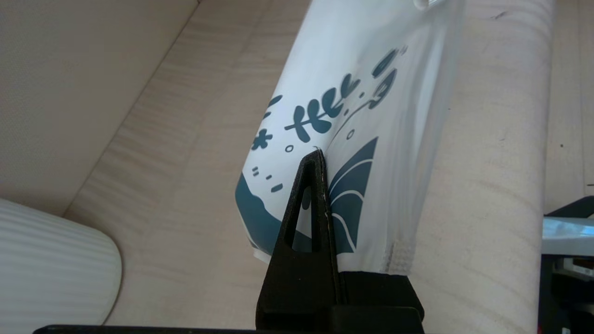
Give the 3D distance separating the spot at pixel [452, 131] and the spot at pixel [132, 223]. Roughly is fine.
approx 26 cm
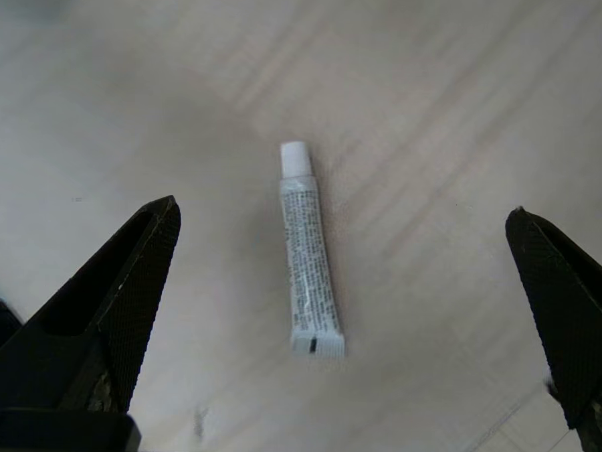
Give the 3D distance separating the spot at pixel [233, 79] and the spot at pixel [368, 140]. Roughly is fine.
approx 6 cm
